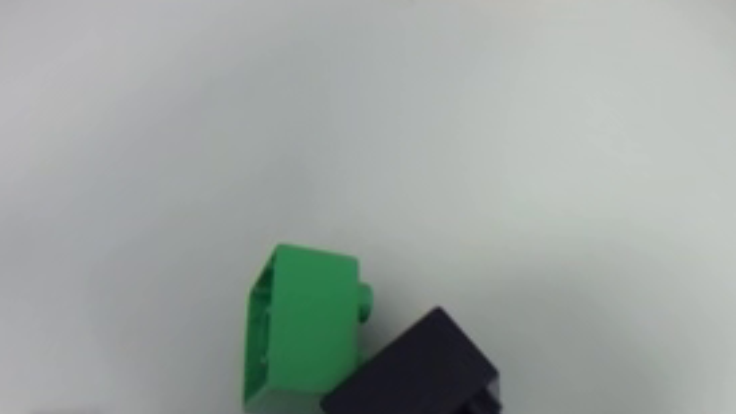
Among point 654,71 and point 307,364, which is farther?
point 654,71

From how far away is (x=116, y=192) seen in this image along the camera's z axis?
0.20m

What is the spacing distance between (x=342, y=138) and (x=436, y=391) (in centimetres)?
9.3

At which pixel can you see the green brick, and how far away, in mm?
(302, 326), 123 mm

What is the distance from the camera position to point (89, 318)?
0.17 metres

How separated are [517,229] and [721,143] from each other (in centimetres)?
6.9

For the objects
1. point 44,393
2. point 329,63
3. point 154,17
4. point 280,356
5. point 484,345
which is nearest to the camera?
point 280,356

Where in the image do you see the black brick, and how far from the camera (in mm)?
[412, 399], 113 mm

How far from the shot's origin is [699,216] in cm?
15.0

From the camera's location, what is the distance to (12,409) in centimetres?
16.8

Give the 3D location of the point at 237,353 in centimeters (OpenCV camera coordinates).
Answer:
(-3.6, 3.8, 15.9)

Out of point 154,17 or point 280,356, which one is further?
point 154,17

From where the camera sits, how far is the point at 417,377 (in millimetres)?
115

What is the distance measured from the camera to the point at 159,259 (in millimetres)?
179

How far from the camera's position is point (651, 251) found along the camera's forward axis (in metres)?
0.15

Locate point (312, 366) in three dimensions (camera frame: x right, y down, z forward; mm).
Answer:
(-12, 32, 120)

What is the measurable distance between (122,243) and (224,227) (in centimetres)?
3.7

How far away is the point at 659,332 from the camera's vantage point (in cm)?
13.8

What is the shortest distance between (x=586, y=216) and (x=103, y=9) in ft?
0.74
